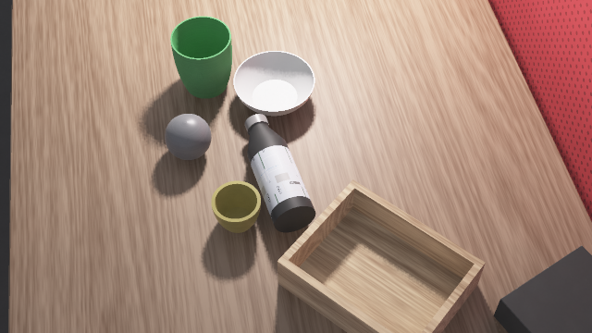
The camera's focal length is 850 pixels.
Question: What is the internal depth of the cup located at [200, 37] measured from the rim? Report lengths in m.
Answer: 0.081 m

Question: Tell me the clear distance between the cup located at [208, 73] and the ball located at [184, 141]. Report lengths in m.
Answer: 0.053 m

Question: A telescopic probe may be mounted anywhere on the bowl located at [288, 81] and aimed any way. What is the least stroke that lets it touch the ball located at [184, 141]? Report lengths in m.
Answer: 0.058 m

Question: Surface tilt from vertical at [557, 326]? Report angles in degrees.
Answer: 90°

